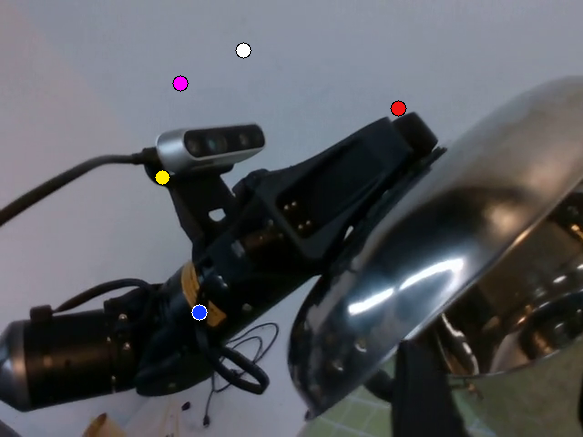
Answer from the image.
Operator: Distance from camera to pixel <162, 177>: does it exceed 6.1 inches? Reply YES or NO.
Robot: YES
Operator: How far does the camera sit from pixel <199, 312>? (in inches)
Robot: 12.0 inches
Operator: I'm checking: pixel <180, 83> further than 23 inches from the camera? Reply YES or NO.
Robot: YES
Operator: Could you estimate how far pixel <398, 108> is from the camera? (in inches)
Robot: 29.5 inches
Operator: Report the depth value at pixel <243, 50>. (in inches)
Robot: 33.6 inches
